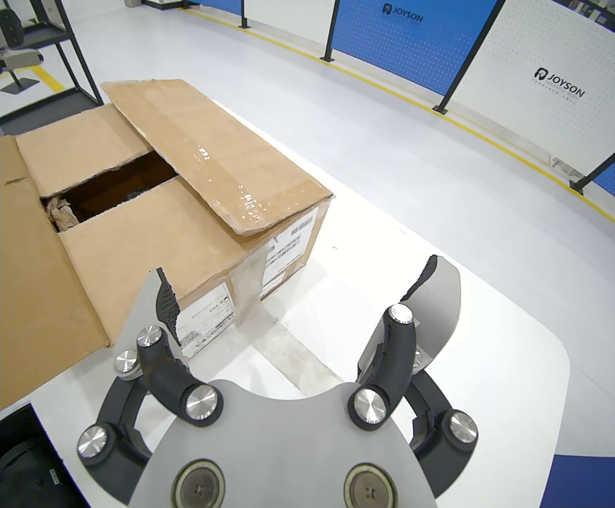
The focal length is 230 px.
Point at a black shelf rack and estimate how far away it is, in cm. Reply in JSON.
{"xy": [54, 103], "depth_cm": 110.4}
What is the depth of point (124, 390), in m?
0.08
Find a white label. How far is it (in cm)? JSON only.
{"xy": [289, 246], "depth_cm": 26.3}
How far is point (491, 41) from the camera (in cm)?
162.7
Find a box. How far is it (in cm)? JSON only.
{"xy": [146, 180], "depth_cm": 38.7}
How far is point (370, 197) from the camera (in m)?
1.46
